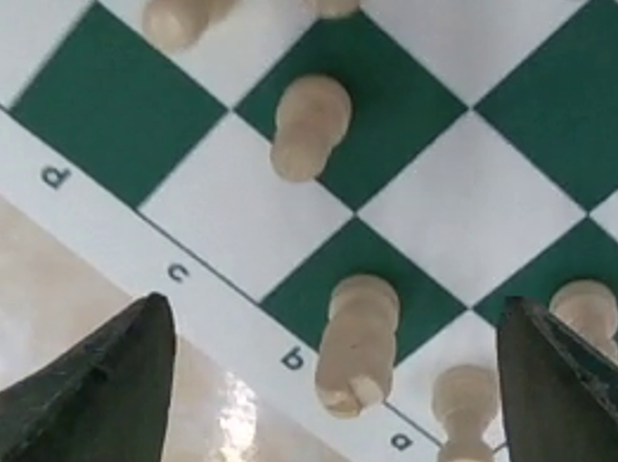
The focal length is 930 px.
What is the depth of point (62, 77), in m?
0.206
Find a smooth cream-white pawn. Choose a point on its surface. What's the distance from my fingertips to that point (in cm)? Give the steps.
Where the fingertips would meet: at (336, 316), depth ~ 14.9 cm
Smooth cream-white pawn: at (356, 354), depth ~ 19.9 cm
Forward = object depth - fingertip depth = 19.9 - 14.9 = 5.0 cm
Right of the fingertips ~ 0.3 cm
Down from the fingertips ~ 1.5 cm
Straight-line distance = sqrt(forward**2 + right**2 + down**2) = sqrt(5.0**2 + 0.3**2 + 1.5**2) = 5.2 cm
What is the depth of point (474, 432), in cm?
22.0
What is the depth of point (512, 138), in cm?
20.3
